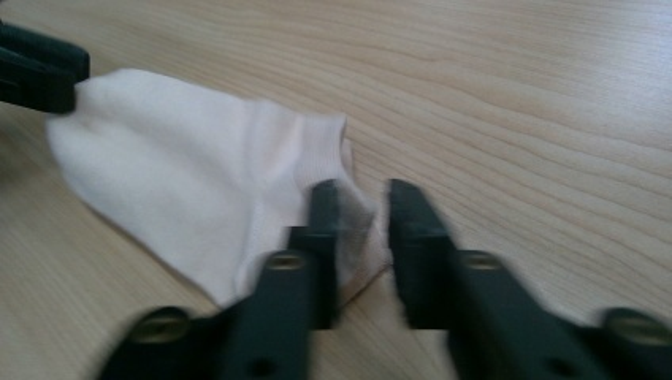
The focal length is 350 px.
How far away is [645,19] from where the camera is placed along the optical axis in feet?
0.58

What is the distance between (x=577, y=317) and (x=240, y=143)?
15.3 cm

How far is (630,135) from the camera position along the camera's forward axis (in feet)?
0.48

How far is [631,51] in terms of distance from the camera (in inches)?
6.63

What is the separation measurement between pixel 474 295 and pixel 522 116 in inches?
5.12

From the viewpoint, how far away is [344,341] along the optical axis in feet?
0.41

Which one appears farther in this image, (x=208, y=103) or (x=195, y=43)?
(x=195, y=43)

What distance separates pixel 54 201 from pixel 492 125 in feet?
0.78

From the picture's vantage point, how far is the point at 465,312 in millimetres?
63

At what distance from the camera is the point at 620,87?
159mm

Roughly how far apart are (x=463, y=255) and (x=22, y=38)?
0.787 ft

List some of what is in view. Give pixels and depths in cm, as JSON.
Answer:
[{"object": "sock", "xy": [183, 167], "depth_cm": 17.2}]

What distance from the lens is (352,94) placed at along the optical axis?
19.1 cm

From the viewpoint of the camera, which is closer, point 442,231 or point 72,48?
point 442,231

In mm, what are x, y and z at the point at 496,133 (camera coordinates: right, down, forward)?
(75, -26, 159)

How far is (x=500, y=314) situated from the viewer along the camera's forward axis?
5.5cm

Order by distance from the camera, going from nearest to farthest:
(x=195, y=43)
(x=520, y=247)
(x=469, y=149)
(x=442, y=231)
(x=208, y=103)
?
(x=442, y=231) → (x=520, y=247) → (x=469, y=149) → (x=208, y=103) → (x=195, y=43)

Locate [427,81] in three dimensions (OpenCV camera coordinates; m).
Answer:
(0.049, -0.058, 0.185)
